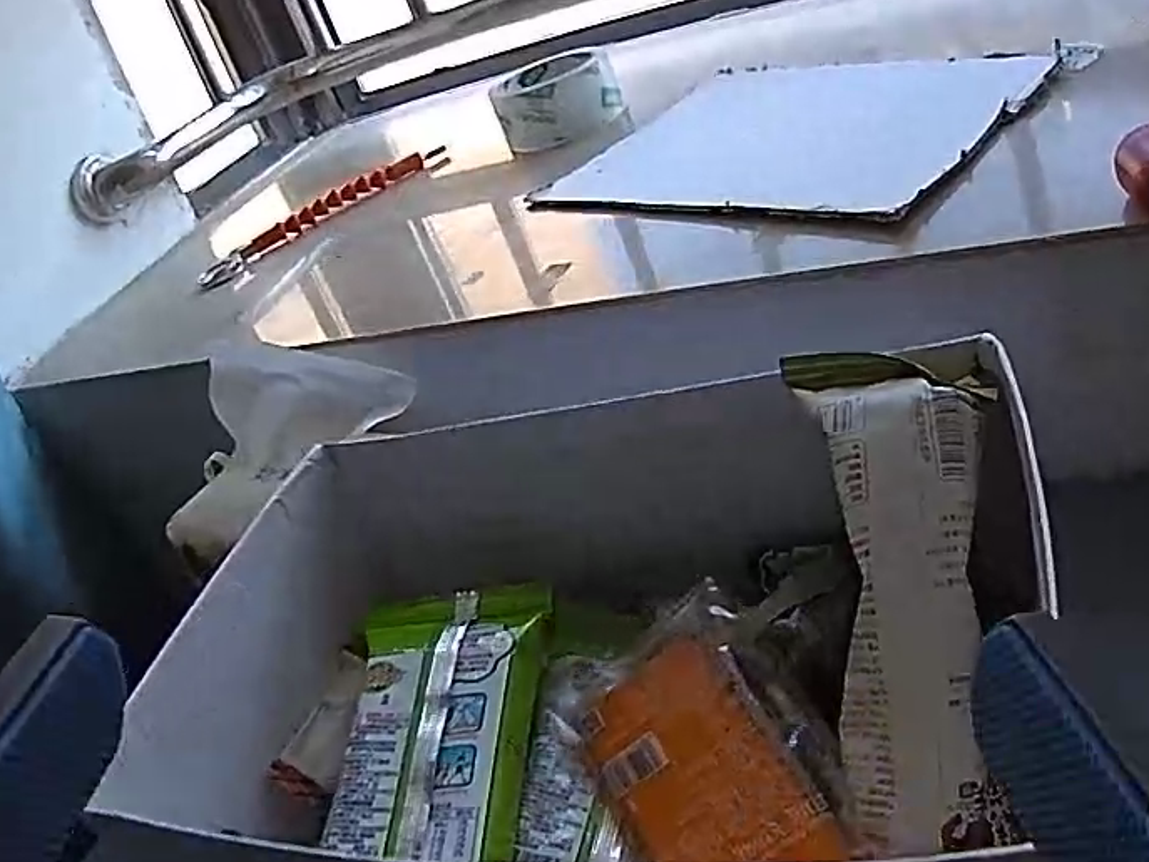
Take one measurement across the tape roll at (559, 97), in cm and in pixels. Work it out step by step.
Real size ≈ 9.2 cm
Edge pixels: (500, 123), (616, 79)
Size in the image = √((616 − 500)² + (123 − 79)²) = 124 px
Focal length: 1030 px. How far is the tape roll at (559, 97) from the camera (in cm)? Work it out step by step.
Distance = focal length × real size / size in the image = 1030 × 9.2 / 124 = 76.4 cm
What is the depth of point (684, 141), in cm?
62.5
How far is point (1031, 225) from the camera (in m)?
0.38
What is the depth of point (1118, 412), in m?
0.39
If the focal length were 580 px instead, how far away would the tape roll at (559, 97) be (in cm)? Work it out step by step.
Distance = focal length × real size / size in the image = 580 × 9.2 / 124 = 43.0 cm
